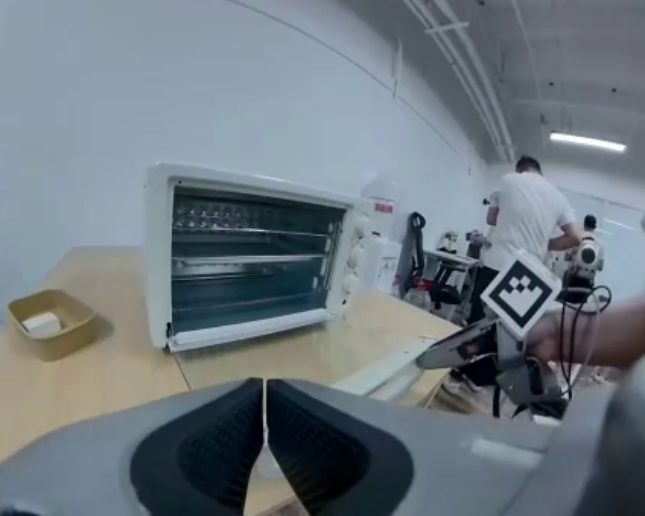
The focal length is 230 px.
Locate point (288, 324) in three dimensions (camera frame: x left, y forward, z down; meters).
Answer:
(0.059, 0.402, 0.121)

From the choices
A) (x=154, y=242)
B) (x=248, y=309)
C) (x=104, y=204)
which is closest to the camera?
(x=154, y=242)

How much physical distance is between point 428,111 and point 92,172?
297.7 centimetres

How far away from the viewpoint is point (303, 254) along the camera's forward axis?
448mm

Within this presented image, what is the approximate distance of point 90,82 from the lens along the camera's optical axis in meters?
0.52

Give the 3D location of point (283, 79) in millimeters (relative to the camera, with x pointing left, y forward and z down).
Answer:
(172, 1152, -1042)

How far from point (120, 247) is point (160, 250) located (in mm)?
798

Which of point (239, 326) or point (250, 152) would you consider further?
point (250, 152)

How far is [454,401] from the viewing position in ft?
4.58

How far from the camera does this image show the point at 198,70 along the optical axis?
2.734ft

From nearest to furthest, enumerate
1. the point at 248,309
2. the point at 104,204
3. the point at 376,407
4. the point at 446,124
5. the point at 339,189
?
the point at 376,407 → the point at 248,309 → the point at 104,204 → the point at 339,189 → the point at 446,124

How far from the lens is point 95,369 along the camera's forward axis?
189 mm

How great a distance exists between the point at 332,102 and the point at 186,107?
3.163ft

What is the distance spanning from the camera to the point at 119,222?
0.77 metres

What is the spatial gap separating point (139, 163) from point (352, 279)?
1.02 m

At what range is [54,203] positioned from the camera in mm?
542

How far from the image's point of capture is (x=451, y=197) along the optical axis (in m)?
3.11

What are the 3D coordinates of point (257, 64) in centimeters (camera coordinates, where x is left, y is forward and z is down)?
(29.1, 102.4, -107.0)

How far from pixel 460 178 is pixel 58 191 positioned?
419.0cm

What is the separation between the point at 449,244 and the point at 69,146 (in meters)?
3.95

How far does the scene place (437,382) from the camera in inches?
14.38

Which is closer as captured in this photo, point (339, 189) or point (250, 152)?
point (250, 152)

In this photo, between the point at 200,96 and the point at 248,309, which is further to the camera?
the point at 200,96
